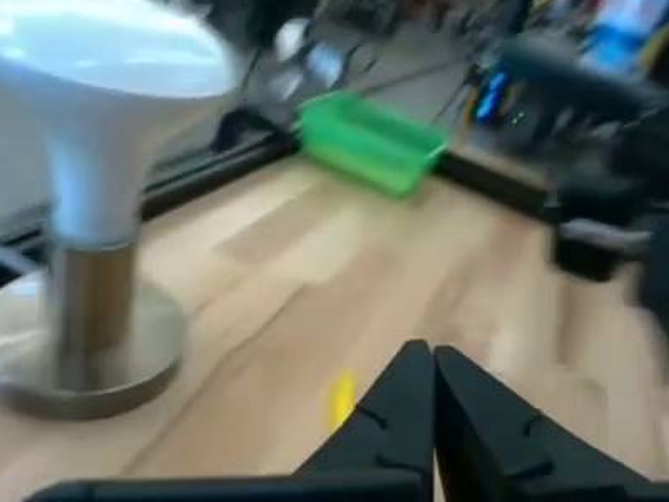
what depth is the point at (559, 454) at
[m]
It's 0.060 meters away.
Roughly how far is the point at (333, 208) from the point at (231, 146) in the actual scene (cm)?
Looks like 14.3 centimeters.
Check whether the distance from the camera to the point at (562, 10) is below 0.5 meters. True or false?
False.
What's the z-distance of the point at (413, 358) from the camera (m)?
Estimated at 0.095 meters.
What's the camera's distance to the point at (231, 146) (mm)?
Depth: 585 millimeters.
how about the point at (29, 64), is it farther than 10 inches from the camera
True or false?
False.
